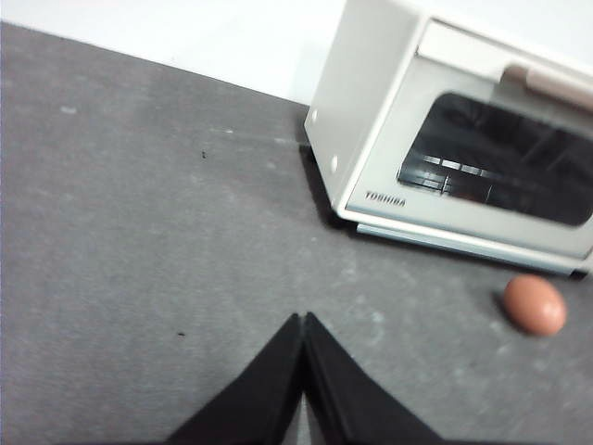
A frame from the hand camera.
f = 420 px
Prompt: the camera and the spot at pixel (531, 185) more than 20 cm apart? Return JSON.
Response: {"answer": true}

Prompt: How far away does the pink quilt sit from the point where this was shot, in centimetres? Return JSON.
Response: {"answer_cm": null}

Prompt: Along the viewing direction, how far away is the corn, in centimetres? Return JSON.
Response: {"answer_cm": null}

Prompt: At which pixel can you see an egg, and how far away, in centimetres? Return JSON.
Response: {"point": [535, 304], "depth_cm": 37.7}

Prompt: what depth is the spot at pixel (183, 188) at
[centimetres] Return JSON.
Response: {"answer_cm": 39.3}

